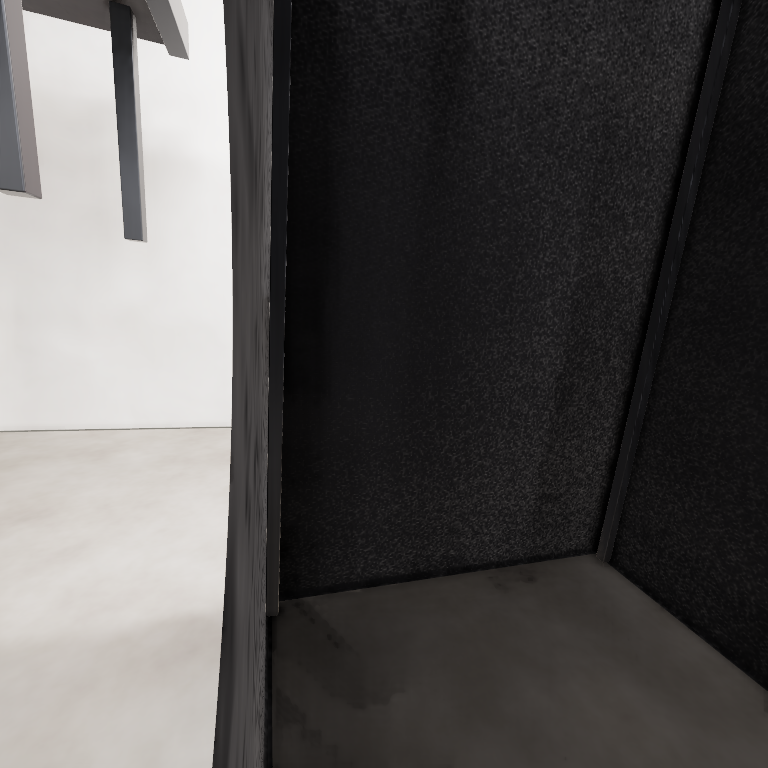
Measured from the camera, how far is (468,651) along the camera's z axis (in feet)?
2.762

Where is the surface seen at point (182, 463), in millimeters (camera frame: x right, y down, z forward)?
(-877, 346, 1627)

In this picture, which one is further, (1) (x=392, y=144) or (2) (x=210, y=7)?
(2) (x=210, y=7)

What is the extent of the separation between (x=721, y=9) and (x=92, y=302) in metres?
2.441

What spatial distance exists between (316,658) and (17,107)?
121.6 centimetres

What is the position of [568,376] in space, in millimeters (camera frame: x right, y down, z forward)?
(520, -21, 1054)

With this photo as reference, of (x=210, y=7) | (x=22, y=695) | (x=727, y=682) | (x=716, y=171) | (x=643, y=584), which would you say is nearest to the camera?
(x=22, y=695)

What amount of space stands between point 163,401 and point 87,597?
1.251m

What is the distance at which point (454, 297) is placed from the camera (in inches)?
35.54

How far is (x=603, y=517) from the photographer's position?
3.991 ft

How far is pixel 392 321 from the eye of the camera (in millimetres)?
872

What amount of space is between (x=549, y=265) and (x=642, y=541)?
84.3 centimetres

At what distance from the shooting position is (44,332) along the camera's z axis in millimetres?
1775

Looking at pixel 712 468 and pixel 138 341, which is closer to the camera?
pixel 712 468

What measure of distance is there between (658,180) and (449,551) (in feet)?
3.799

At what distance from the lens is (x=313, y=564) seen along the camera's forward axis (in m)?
0.958

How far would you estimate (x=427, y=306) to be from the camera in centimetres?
88.8

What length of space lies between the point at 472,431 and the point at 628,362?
0.531 meters

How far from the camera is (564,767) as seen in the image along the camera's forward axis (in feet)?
2.098

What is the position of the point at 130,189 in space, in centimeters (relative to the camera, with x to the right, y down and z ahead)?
(-89.3, -68.5, 131.8)

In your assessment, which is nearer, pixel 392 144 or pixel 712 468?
pixel 392 144

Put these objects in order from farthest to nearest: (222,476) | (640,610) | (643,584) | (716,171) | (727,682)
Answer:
(222,476), (643,584), (640,610), (716,171), (727,682)

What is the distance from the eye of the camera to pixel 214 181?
6.009 feet
